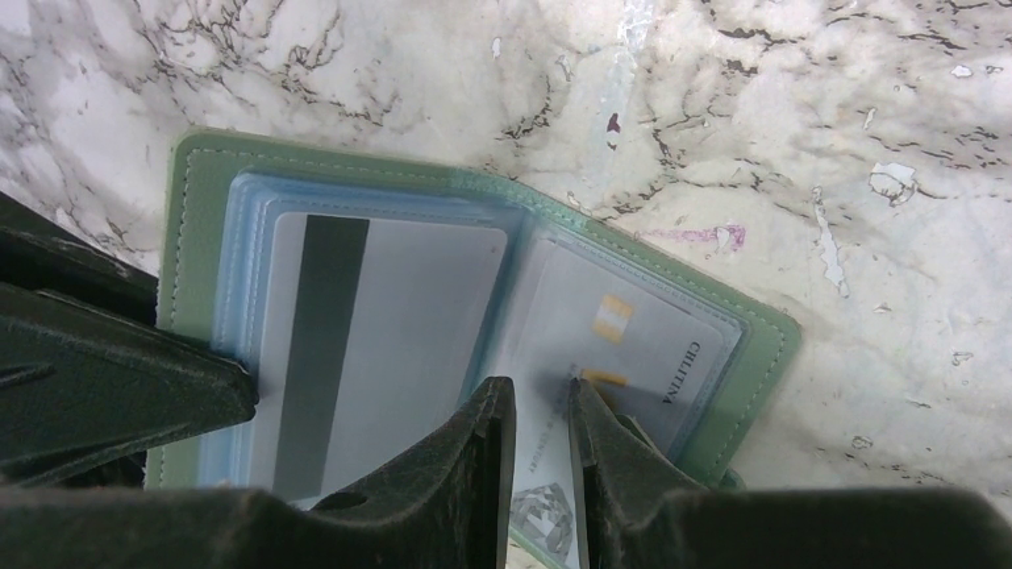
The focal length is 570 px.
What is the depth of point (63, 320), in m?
0.109
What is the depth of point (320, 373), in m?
0.135
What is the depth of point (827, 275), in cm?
12.2
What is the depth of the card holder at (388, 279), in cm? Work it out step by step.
Physical span ≈ 13.3 cm
Edge pixels: (160, 293), (746, 429)
Span in the image = √((746 − 160)² + (429 − 293)²) = 602 px
Distance = focal length × physical span / span in the image = 570 × 13.3 / 602 = 12.6 cm
